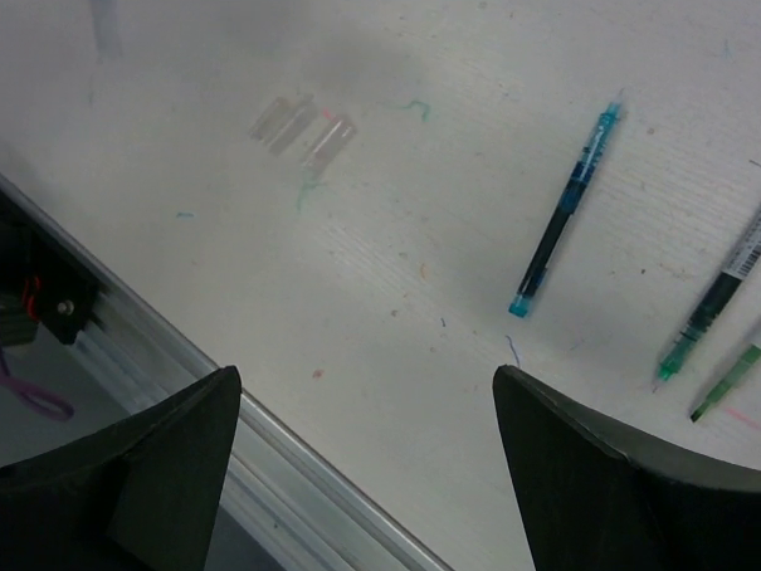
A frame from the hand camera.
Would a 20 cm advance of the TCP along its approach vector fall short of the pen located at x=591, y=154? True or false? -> false
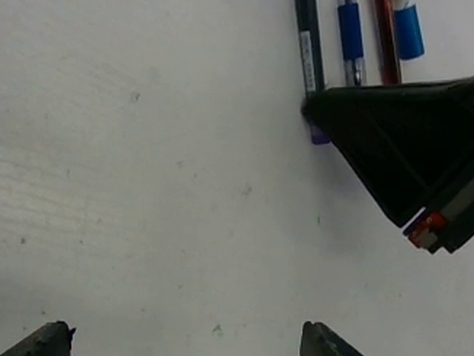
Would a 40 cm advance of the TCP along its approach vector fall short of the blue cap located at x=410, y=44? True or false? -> false
